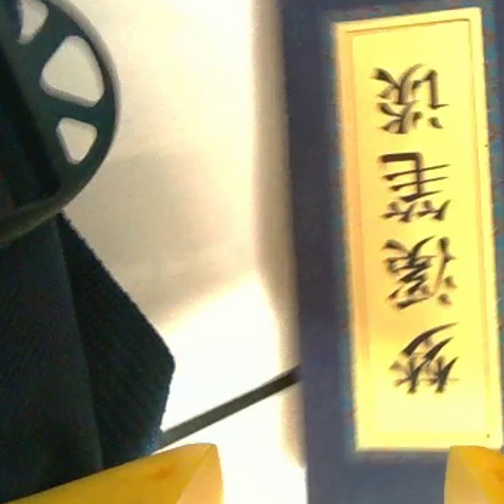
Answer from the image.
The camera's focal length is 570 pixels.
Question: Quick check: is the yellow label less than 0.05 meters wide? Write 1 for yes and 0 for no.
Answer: 1

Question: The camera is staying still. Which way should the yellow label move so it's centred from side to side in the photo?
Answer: Left.

